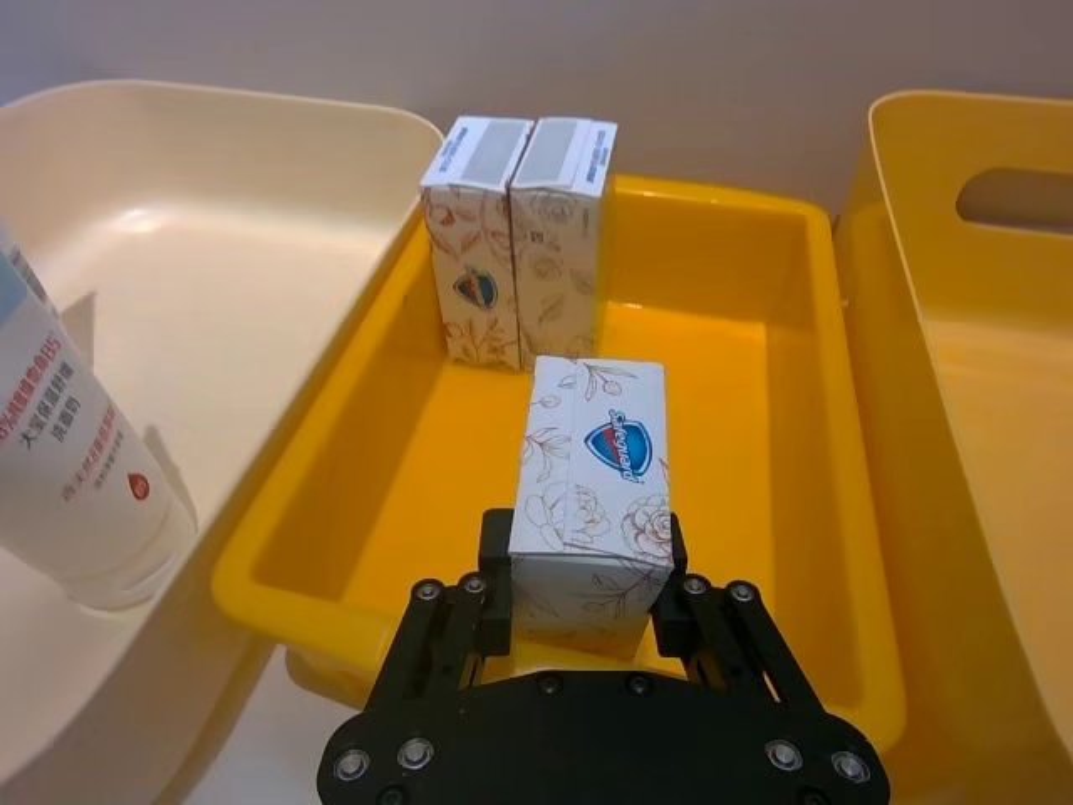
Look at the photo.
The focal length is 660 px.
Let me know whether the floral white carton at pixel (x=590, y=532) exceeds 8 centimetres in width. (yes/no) no
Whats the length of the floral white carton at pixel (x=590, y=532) Somewhere around 7.5 centimetres.
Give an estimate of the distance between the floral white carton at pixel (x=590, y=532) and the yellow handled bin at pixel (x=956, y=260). Straight line: 28.5 centimetres.
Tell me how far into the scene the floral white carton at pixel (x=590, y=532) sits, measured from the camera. 14.8 centimetres, roughly.
